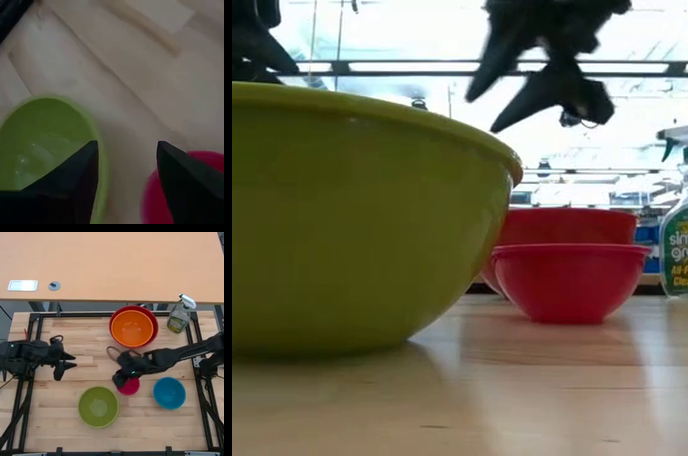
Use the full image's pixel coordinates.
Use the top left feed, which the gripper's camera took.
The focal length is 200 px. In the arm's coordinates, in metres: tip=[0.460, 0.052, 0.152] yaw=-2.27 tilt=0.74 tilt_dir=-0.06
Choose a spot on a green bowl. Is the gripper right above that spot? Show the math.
Green bowl: at (42, 146)
Going straight down, the gripper lands at: (178, 152)
Error right in the image ~ -0.192 m
Error up in the image ~ 0.009 m
Image right, in the arm's axes = (cos(yaw), sin(yaw)) = (cos(-2.27), sin(-2.27)) = (-0.644, -0.765)
Image up, in the arm's axes = (-sin(yaw), cos(yaw)) = (0.765, -0.644)
Move = error right * image right + error up * image up = -0.192 * (-0.644, -0.765) + 0.009 * (0.765, -0.644) = (0.131, 0.141) m
Goal = tip + move = (0.460, 0.052) + (0.131, 0.141) = (0.591, 0.193) m
Distance to move = sqrt(0.131**2 + 0.141**2) = 0.192 m
Lined up (within 0.02 m)? 0.192 >= 0.02, so no
